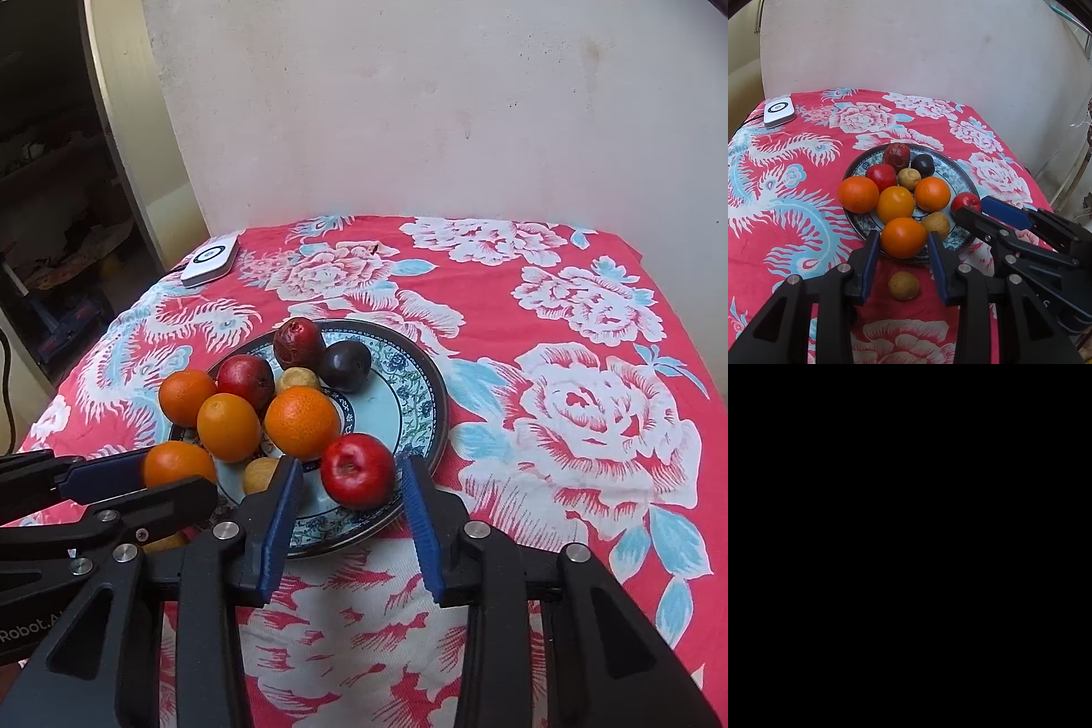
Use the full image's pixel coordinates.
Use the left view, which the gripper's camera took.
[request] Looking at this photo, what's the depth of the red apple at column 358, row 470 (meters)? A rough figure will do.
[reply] 0.12m
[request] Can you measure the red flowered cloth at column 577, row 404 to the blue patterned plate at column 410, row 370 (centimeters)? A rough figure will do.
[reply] 10cm
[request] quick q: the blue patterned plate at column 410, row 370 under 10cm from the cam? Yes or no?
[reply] no
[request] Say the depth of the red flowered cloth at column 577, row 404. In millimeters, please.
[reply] 158mm
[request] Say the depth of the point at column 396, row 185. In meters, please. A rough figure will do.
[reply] 0.36m
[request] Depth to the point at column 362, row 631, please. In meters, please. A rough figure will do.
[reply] 0.10m
